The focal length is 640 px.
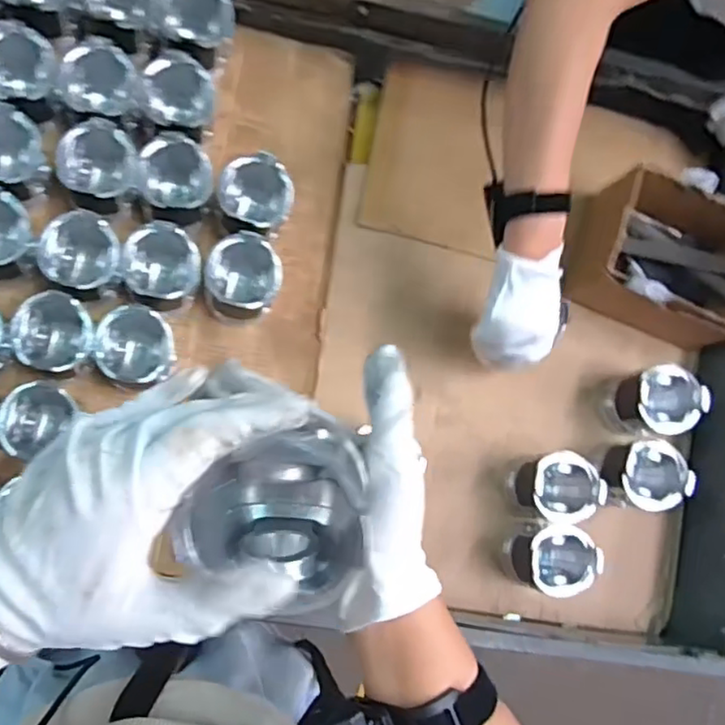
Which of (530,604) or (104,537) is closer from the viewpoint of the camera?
(104,537)

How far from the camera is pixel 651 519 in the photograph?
0.872 metres

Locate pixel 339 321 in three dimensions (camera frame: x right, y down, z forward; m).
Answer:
(-0.032, -0.047, 0.831)

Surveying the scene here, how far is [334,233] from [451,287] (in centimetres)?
16.9

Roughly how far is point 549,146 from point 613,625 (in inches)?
23.63

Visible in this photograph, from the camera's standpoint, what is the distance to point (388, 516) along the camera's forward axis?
1.066 feet

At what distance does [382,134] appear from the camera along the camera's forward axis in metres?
0.889

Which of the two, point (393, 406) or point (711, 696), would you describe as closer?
point (393, 406)

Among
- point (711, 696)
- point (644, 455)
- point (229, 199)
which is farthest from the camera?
point (711, 696)

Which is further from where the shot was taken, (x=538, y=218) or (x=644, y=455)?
(x=644, y=455)

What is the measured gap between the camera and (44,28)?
2.537 feet

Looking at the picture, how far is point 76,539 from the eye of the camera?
0.733 feet

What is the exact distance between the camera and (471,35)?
87.2 centimetres

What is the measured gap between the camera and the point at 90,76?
737 mm

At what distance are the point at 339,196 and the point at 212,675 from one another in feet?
1.983

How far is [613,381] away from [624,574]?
0.258 m

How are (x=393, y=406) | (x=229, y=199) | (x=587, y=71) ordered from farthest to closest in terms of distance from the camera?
(x=229, y=199), (x=587, y=71), (x=393, y=406)

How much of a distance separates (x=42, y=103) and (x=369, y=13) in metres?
0.406

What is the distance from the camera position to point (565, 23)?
647mm

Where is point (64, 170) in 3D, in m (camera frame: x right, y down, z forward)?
(-0.328, -0.205, 0.709)

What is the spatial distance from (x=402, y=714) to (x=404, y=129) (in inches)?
29.21

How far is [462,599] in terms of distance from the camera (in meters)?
0.804

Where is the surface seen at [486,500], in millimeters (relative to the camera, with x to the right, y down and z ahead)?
(158, 183, 830)
